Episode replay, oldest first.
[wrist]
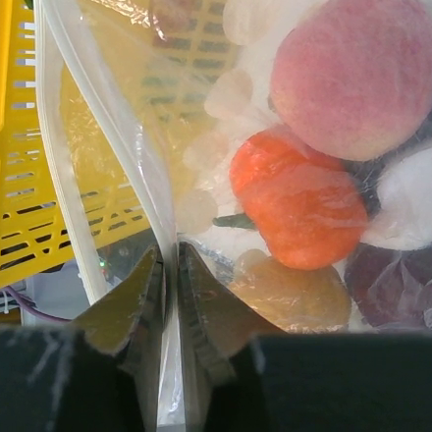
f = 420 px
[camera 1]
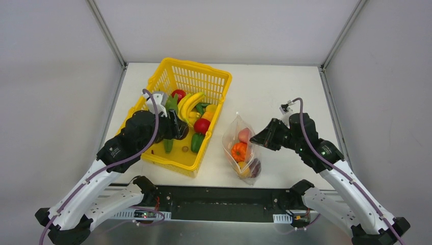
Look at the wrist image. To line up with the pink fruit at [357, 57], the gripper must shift right.
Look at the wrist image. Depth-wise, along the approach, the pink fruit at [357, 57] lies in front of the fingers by 8.0cm.
